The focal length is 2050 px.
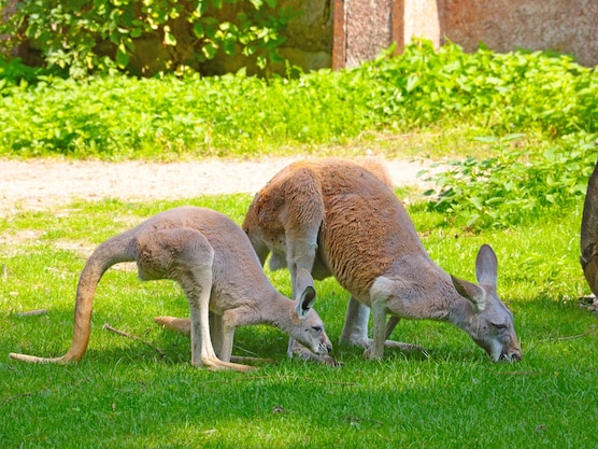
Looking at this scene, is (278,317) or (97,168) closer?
(278,317)

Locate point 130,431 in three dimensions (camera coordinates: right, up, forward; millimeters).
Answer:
(-713, -875, 8662)

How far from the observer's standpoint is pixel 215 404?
9.27 meters

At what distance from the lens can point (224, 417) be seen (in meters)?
8.93

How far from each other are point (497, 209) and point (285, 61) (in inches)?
487

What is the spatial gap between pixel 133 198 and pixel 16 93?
7.28 meters

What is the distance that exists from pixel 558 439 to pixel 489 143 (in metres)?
13.4

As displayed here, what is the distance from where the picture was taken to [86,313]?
1059cm

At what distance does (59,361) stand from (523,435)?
3.10 m

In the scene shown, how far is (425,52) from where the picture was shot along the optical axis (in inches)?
1002

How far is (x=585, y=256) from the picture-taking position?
13020mm

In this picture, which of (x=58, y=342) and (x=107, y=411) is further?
(x=58, y=342)

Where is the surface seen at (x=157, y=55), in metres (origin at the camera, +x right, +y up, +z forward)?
(-2.14, 2.55, 30.90)

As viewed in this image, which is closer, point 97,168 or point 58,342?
point 58,342

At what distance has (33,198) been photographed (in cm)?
1977

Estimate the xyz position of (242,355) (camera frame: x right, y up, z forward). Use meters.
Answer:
(-0.32, -0.74, 11.57)

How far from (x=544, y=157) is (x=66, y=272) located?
15.9 feet

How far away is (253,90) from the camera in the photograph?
25702mm

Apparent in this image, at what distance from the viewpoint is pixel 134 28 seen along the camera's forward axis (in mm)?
29244

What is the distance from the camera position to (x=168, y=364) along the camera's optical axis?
10.9m

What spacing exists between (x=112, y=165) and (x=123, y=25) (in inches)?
275

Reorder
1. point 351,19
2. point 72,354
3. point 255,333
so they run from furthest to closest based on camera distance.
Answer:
point 351,19 > point 255,333 > point 72,354

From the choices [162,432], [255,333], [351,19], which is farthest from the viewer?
[351,19]
